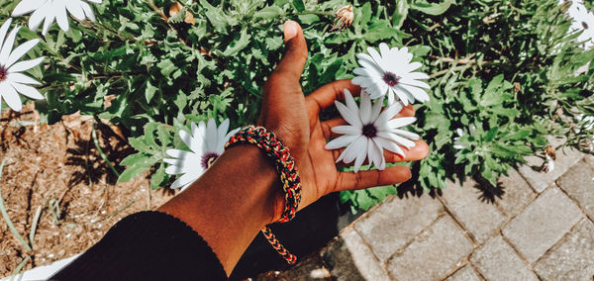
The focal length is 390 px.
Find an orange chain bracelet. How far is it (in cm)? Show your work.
Pixel: (283, 172)
Edge pixels: (260, 127), (296, 260)
Apparent size = √((296 − 260)² + (260 − 127)²) = 138 px
Real size ≈ 9.7 cm
Depth = focal length × real size / apparent size = 390 × 9.7 / 138 = 27.4 cm
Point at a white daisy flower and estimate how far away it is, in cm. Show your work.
Pixel: (370, 131)
Edge pixels: (332, 131), (418, 135)
Apparent size = √((418 − 332)² + (135 − 131)²) = 86 px
Real size ≈ 7.2 cm
Depth = focal length × real size / apparent size = 390 × 7.2 / 86 = 32.7 cm
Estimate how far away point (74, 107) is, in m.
0.293
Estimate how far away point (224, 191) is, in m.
0.256
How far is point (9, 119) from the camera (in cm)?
46.8
